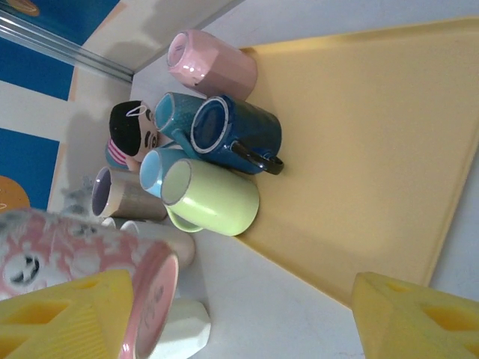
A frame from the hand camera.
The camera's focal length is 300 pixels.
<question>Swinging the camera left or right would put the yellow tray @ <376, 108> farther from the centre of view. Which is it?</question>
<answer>left</answer>
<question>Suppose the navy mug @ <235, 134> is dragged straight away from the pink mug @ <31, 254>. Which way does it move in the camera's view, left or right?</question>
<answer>right</answer>
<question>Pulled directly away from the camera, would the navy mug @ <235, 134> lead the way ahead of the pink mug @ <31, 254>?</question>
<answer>yes</answer>
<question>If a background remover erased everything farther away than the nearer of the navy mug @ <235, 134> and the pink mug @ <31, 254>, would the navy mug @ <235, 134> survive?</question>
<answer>no</answer>
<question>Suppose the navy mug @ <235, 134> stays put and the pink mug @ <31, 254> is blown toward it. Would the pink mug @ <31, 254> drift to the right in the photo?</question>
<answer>yes</answer>
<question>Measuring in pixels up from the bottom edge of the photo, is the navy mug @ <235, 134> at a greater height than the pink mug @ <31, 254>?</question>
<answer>yes</answer>
